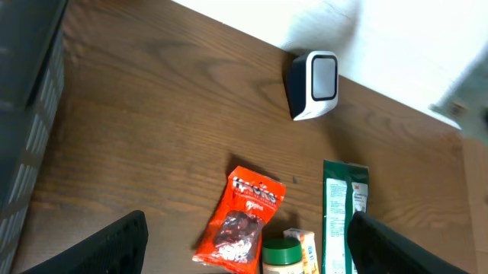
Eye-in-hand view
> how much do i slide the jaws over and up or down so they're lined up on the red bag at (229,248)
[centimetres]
Move 2.4 centimetres to the left and 24.1 centimetres down to align with the red bag.
